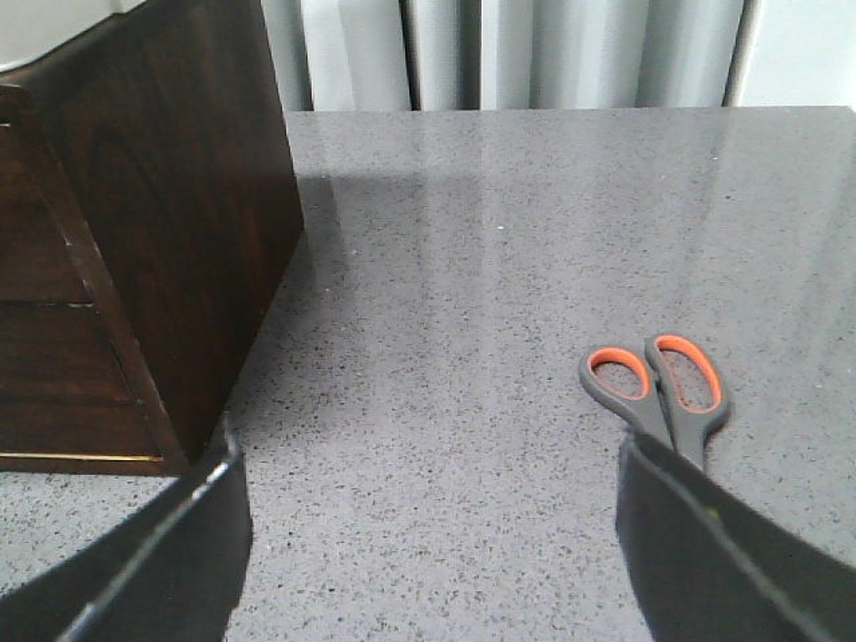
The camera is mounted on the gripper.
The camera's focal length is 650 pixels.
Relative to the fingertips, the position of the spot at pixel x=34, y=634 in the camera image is lower.
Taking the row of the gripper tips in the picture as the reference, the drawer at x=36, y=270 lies above it.
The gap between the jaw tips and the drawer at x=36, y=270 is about 218 millimetres.
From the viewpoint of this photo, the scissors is 349 millimetres away.
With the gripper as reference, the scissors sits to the right.
